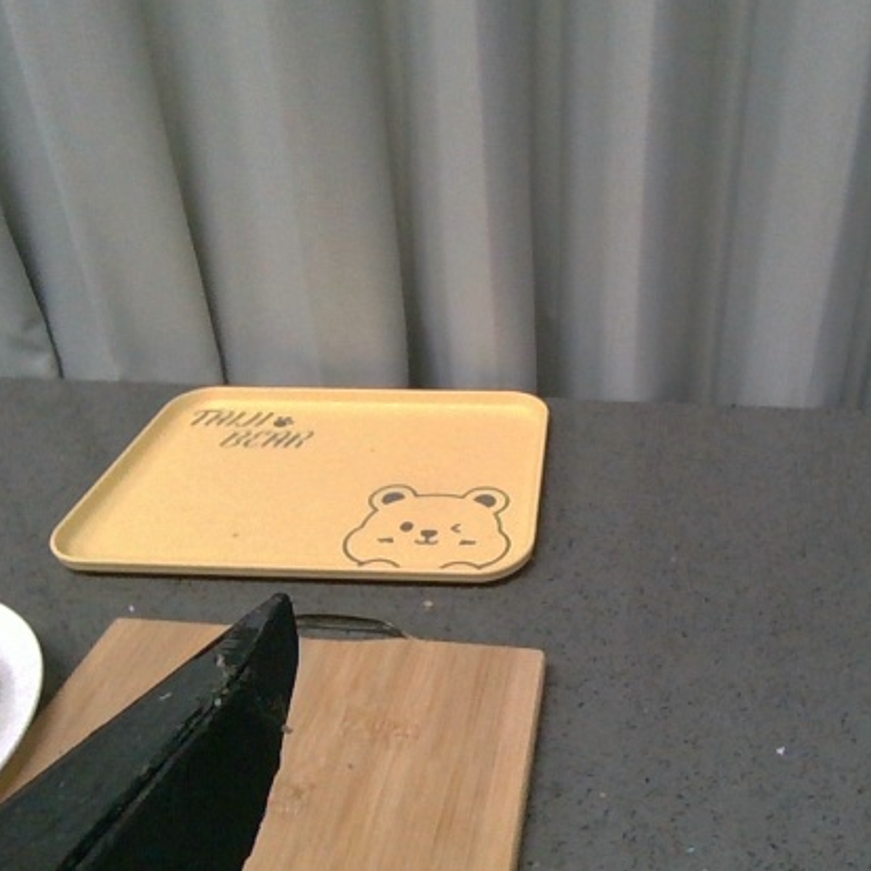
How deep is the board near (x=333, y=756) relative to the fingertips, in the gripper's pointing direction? The board near (x=333, y=756) is 17.8 cm ahead.
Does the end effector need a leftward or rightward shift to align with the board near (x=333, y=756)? I'd say left.
